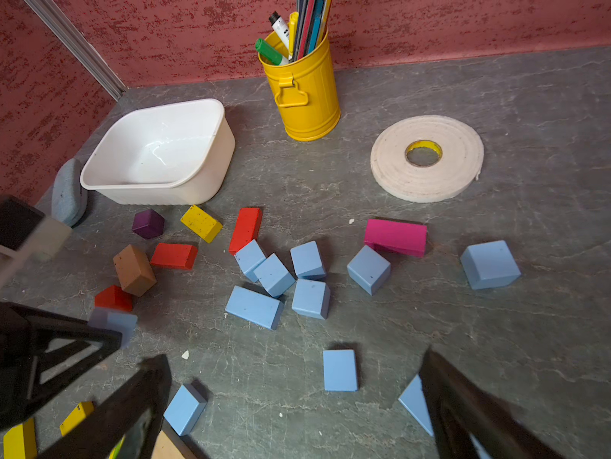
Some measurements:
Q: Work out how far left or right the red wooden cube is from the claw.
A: 8.9 inches left
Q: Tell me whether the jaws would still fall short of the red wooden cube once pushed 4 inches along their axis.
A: yes
